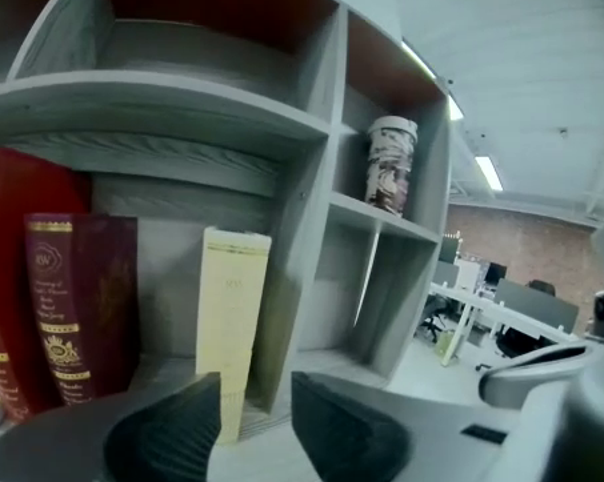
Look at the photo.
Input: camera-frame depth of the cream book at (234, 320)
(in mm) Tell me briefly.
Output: Depth: 132mm.
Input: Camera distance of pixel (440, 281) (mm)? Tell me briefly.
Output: I'd say 2003mm.
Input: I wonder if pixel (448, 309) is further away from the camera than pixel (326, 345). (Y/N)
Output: Y
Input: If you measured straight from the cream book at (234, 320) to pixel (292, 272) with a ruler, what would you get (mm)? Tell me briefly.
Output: 95mm
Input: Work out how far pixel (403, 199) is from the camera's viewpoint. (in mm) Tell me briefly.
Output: Depth: 340mm.
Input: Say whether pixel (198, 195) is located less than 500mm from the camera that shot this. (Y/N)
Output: Y
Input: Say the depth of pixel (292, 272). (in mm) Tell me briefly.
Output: Close to 216mm.
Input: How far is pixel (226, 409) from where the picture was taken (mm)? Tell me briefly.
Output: I'd estimate 134mm.
